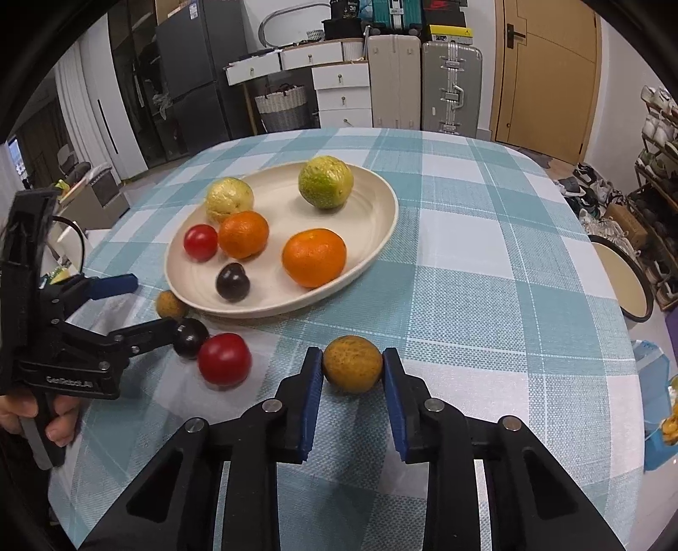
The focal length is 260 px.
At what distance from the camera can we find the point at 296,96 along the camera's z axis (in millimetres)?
1564

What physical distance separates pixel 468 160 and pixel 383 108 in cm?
165.2

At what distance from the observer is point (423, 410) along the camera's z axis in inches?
2.97

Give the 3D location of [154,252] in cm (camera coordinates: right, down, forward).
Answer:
(-22.5, -4.6, 23.1)

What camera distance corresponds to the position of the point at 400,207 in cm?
23.3

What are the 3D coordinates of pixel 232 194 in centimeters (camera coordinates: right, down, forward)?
(-10.4, -8.6, 19.9)

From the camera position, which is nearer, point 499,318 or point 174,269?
point 499,318

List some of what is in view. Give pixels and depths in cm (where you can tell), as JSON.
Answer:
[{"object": "brown speckled fruit", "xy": [170, 304], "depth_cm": 15.2}, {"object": "dark plum", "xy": [190, 337], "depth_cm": 13.5}, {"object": "red fruit", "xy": [223, 359], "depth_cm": 11.9}, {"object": "round stool", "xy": [623, 276]}, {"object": "cream oval plate", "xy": [382, 199], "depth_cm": 21.1}]

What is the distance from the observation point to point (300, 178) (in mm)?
210

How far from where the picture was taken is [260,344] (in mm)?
151

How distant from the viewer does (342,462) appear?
106 millimetres

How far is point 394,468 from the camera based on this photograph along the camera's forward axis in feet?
0.334

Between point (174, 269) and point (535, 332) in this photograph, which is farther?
point (174, 269)

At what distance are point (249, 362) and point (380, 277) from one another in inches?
4.00

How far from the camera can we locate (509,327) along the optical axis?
0.471 feet

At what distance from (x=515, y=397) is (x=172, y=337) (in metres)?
0.210

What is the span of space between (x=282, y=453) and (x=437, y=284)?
0.470 feet

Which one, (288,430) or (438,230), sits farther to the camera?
(438,230)
